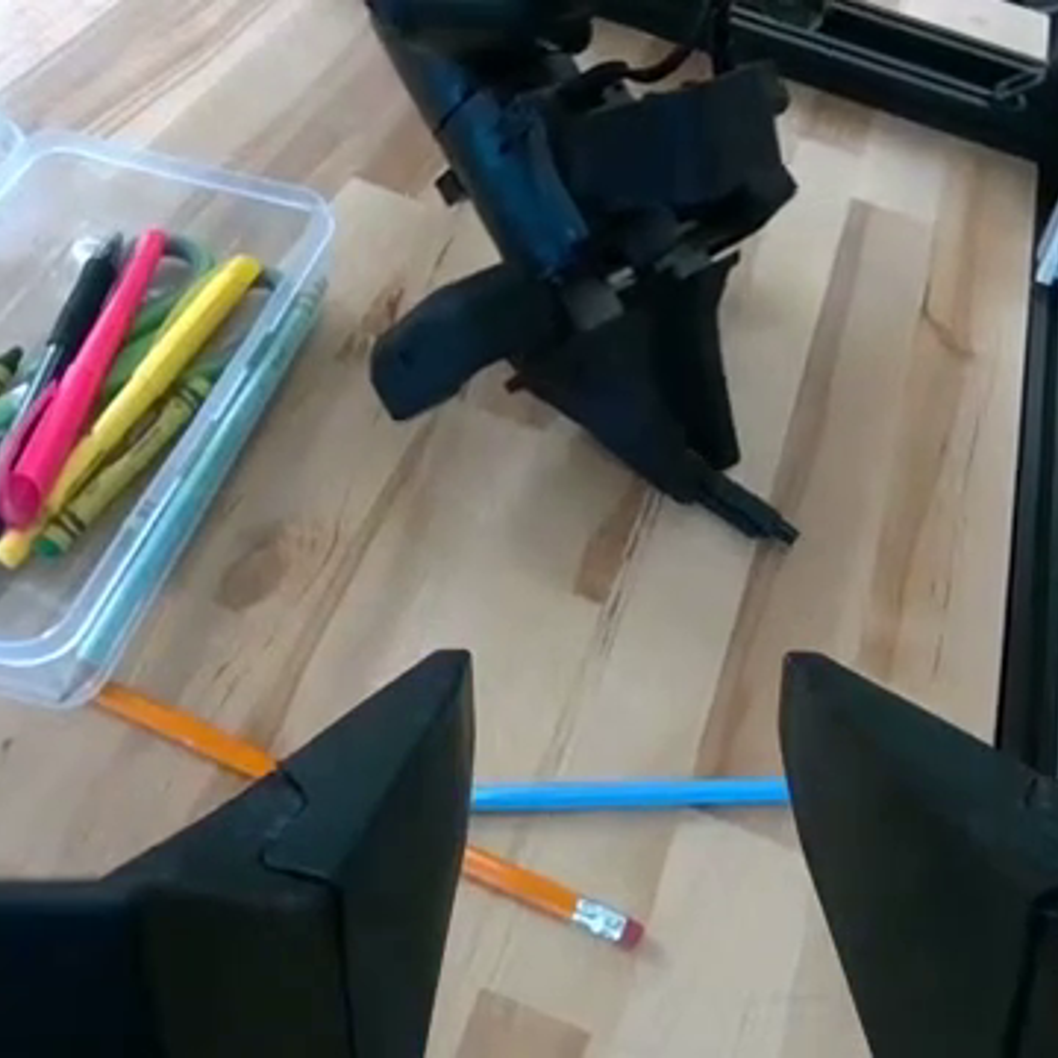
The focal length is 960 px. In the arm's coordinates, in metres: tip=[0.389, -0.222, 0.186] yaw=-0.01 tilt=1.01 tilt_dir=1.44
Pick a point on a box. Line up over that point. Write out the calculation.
Box: at (210, 474)
Going straight down, the gripper lands at: (464, 1010)
Error right in the image ≈ -0.099 m
Error up in the image ≈ 0.163 m
Image right, in the arm's axes = (cos(yaw), sin(yaw)) = (cos(-0.01), sin(-0.01)) = (1.000, -0.010)
Image up, in the arm's axes = (-sin(yaw), cos(yaw)) = (0.010, 1.000)
Move = error right · image right + error up · image up = -0.099 · (1.000, -0.010) + 0.163 · (0.010, 1.000) = (-0.097, 0.164) m
New position = tip + move = (0.389, -0.222) + (-0.097, 0.164) = (0.292, -0.058) m
Length of the move = √((-0.097)² + 0.164²) = 0.191 m
Lined up before the move (within 0.02 m)? 0.191 ≥ 0.02, so no
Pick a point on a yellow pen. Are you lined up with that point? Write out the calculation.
Yellow pen: at (151, 377)
Going straight down, the gripper lands at: (464, 1010)
Error right in the image ≈ -0.121 m
Error up in the image ≈ 0.188 m
Image right, in the arm's axes = (cos(yaw), sin(yaw)) = (cos(-0.01), sin(-0.01)) = (1.000, -0.010)
Image up, in the arm's axes = (-sin(yaw), cos(yaw)) = (0.010, 1.000)
Move = error right · image right + error up · image up = -0.121 · (1.000, -0.010) + 0.188 · (0.010, 1.000) = (-0.119, 0.189) m
New position = tip + move = (0.389, -0.222) + (-0.119, 0.189) = (0.270, -0.033) m
Length of the move = √((-0.119)² + 0.189²) = 0.223 m
Lined up (within 0.02 m)? 0.223 ≥ 0.02, so no
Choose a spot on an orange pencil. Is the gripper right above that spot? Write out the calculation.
Orange pencil: at (548, 894)
Going straight down, the gripper lands at: (464, 1010)
Error right in the image ≈ 0.022 m
Error up in the image ≈ 0.030 m
Image right, in the arm's axes = (cos(yaw), sin(yaw)) = (cos(-0.01), sin(-0.01)) = (1.000, -0.010)
Image up, in the arm's axes = (-sin(yaw), cos(yaw)) = (0.010, 1.000)
Move = error right · image right + error up · image up = 0.022 · (1.000, -0.010) + 0.030 · (0.010, 1.000) = (0.022, 0.030) m
New position = tip + move = (0.389, -0.222) + (0.022, 0.030) = (0.411, -0.192) m
Length of the move = √(0.022² + 0.030²) = 0.037 m
Lined up (within 0.02 m)? 0.037 ≥ 0.02, so no
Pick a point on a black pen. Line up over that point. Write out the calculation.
Black pen: at (80, 304)
Going straight down, the gripper lands at: (464, 1010)
Error right in the image ≈ -0.155 m
Error up in the image ≈ 0.222 m
Image right, in the arm's axes = (cos(yaw), sin(yaw)) = (cos(-0.01), sin(-0.01)) = (1.000, -0.010)
Image up, in the arm's axes = (-sin(yaw), cos(yaw)) = (0.010, 1.000)
Move = error right · image right + error up · image up = -0.155 · (1.000, -0.010) + 0.222 · (0.010, 1.000) = (-0.153, 0.224) m
New position = tip + move = (0.389, -0.222) + (-0.153, 0.224) = (0.236, 0.002) m
Length of the move = √((-0.153)² + 0.224²) = 0.271 m
Lined up before the move (within 0.02 m)? 0.271 ≥ 0.02, so no
